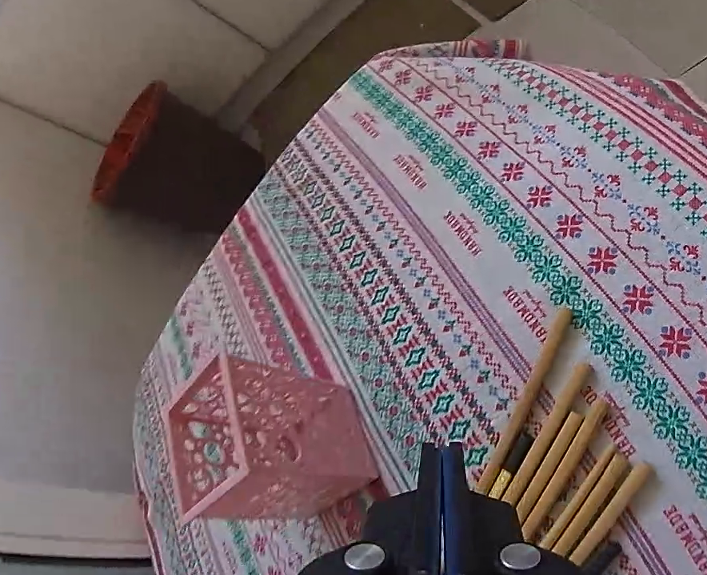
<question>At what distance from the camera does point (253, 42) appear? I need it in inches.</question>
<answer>Roughly 39.3 inches from the viewpoint.</answer>
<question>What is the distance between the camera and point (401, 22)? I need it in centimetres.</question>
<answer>It's roughly 88.6 centimetres from the lens.</answer>
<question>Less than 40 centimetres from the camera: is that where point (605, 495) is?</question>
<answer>yes</answer>
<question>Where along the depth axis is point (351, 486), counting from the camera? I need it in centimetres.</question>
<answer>Its depth is about 28.4 centimetres.</answer>
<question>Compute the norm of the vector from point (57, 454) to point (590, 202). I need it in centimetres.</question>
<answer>About 70.5 centimetres.</answer>
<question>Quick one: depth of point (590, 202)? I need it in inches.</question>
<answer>9.6 inches, roughly.</answer>
